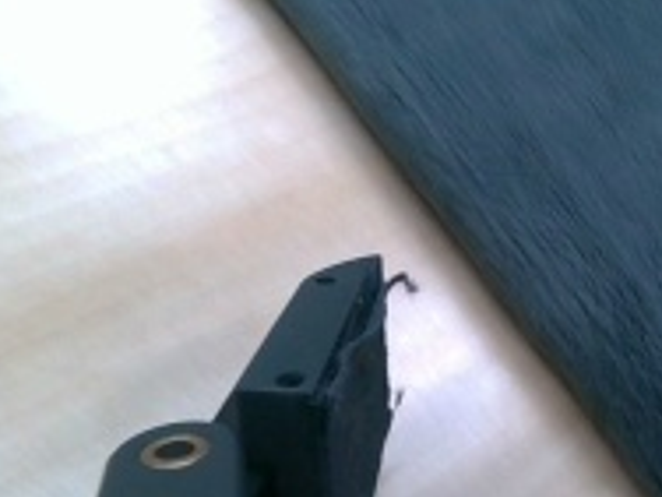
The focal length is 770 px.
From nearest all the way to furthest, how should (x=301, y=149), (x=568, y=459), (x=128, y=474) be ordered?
(x=128, y=474)
(x=568, y=459)
(x=301, y=149)

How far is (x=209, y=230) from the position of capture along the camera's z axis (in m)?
0.142

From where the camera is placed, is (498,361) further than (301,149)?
No

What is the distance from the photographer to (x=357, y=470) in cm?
8.4

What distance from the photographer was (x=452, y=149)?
15.2cm

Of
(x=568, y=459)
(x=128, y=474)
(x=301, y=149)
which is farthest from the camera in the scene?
(x=301, y=149)

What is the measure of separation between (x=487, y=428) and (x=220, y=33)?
4.05 inches

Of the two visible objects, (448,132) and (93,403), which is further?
(448,132)

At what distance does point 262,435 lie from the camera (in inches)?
2.91

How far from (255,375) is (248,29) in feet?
0.376

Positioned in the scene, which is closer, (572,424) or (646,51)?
(572,424)

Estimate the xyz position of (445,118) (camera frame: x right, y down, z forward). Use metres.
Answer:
(0.024, -0.026, 0.157)

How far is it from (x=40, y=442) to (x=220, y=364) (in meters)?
0.027

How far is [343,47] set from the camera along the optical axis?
170 mm

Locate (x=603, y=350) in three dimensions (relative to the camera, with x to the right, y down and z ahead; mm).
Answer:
(47, 17, 125)

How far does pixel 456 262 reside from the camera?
0.456 feet

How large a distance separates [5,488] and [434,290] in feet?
0.234

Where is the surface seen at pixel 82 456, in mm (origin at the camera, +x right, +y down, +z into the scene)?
(-35, 30, 117)

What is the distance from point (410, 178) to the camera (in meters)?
0.150

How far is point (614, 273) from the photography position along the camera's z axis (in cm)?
13.4

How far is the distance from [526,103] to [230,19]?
66 millimetres

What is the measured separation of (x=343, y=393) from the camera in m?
0.077

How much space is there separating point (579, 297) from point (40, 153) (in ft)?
0.328
